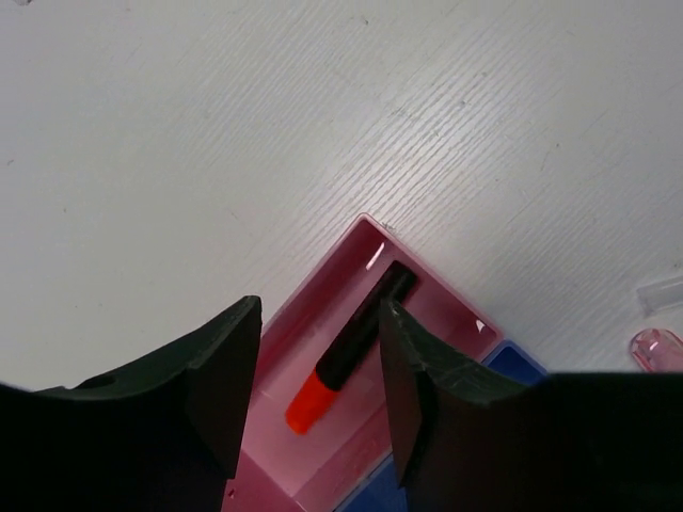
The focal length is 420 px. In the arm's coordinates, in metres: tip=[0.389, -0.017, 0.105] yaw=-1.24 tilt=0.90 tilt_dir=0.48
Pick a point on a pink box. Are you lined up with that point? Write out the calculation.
Pink box: pixel (288, 472)
Spot straight below the gripper: (357, 289)
Error right in the picture ≈ -0.043 m
Error up in the picture ≈ -0.110 m
Picture right, in the arm's axes = (cos(yaw), sin(yaw)) = (cos(-1.24), sin(-1.24)) = (0.325, -0.946)
Picture up, in the arm's axes = (-sin(yaw), cos(yaw)) = (0.946, 0.325)
Move = error right · picture right + error up · picture up = -0.043 · (0.325, -0.946) + (-0.110) · (0.946, 0.325) = (-0.118, 0.005) m
Target = tip + move = (0.389, -0.017) + (-0.118, 0.005) = (0.271, -0.012) m
Length of the move = √((-0.118)² + 0.005²) = 0.118 m
Lined up (within 0.02 m)? 0.118 ≥ 0.02, so no
